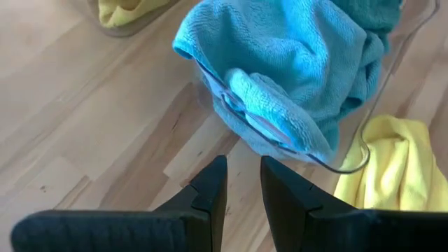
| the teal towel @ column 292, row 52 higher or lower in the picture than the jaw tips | higher |
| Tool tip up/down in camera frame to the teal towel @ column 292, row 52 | up |
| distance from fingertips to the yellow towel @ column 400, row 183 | 26.2 cm |
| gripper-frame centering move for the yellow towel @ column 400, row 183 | 20.1 cm right; 10.0 cm down |
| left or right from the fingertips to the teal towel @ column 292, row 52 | right |
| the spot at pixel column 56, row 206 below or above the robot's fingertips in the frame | below |
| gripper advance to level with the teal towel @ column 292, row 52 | 9.7 cm |
